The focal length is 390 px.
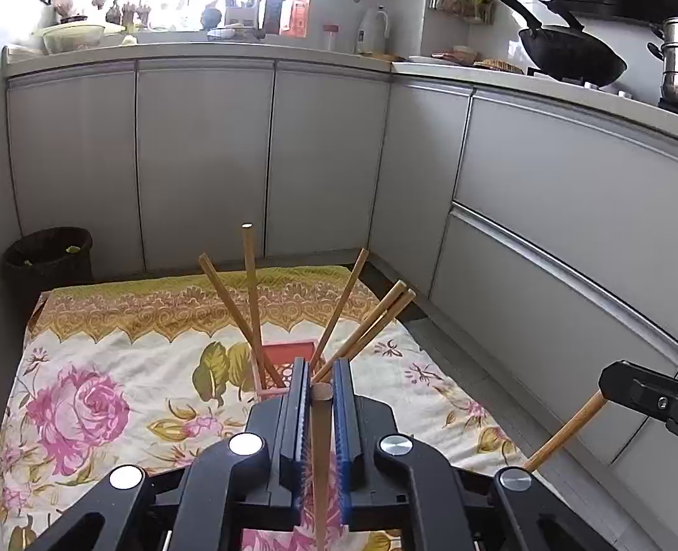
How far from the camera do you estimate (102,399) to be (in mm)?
403

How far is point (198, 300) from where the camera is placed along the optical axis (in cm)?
61.8

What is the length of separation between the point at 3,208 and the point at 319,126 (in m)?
0.982

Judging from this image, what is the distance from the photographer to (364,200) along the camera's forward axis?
4.478 ft

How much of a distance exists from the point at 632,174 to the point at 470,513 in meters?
0.754

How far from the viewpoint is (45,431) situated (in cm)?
33.3

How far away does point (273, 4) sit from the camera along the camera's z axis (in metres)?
1.341

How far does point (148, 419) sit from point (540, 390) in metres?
0.830

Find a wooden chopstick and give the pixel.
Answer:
(322, 485)

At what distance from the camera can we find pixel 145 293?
2.004 feet

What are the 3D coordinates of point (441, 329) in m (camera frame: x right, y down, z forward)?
(0.329, 0.173, 1.206)

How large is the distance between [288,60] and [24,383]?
1.043 meters

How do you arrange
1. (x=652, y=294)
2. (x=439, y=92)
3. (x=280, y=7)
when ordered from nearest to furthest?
(x=652, y=294)
(x=439, y=92)
(x=280, y=7)

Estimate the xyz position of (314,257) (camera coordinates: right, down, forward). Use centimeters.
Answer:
(-8.9, -6.5, 139.9)

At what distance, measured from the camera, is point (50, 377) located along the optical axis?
401 millimetres

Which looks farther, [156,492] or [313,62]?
[313,62]

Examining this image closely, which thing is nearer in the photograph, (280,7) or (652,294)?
(652,294)

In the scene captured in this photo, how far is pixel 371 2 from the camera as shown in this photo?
1.467 metres
